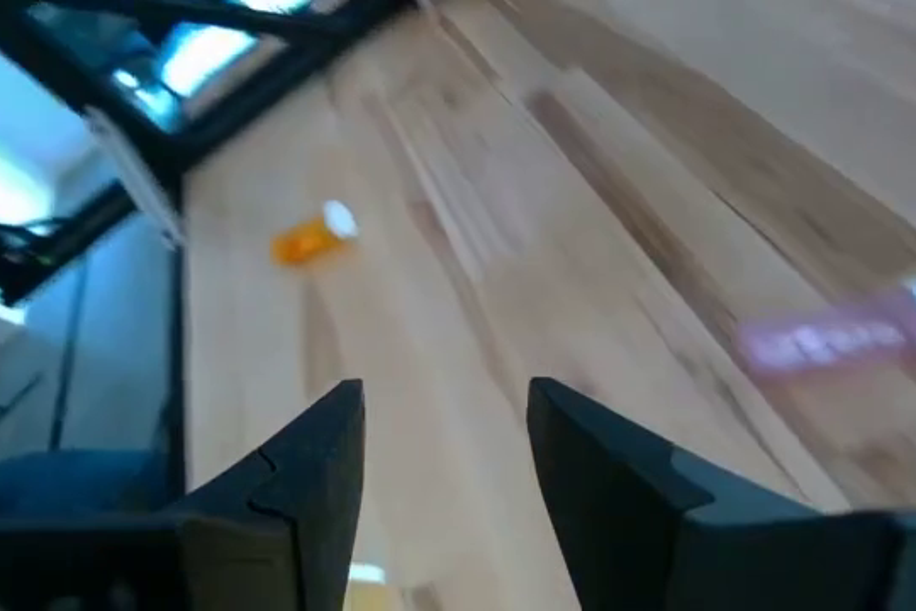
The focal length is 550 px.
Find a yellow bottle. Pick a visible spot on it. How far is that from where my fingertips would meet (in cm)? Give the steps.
Where the fingertips would meet: at (456, 399), depth ≈ 10.9 cm
Yellow bottle: at (326, 231), depth ≈ 39.7 cm
Forward = object depth - fingertip depth = 39.7 - 10.9 = 28.8 cm
Right of the fingertips ≈ -6.5 cm
Down from the fingertips ≈ -7.2 cm
Total distance = sqrt(forward^2 + right^2 + down^2) = sqrt(28.8^2 + (-6.5)^2 + (-7.2)^2) = 30.4 cm
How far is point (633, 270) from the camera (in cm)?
27.7
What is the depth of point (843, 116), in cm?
26.1
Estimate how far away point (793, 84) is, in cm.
28.3
